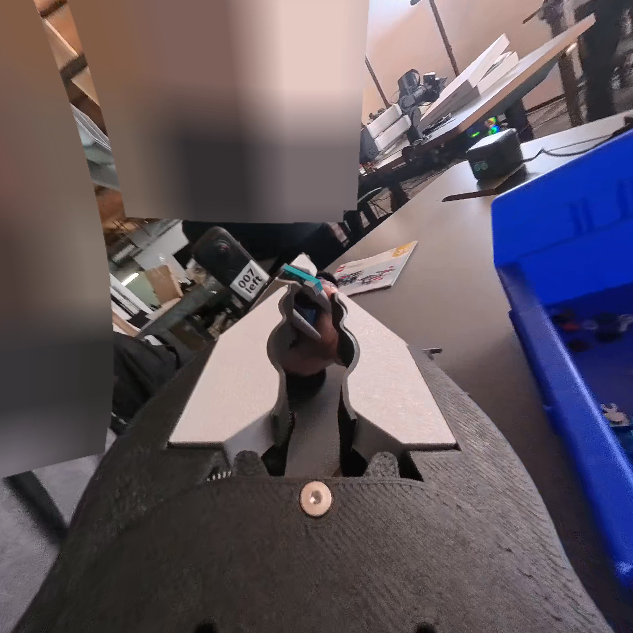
depth of pixel column 403, row 107 (centimetres) ... 114
depth of pixel column 574, row 243 (centimetres) ... 20
pixel column 550, row 23 depth from viewpoint (centimetres) ... 198
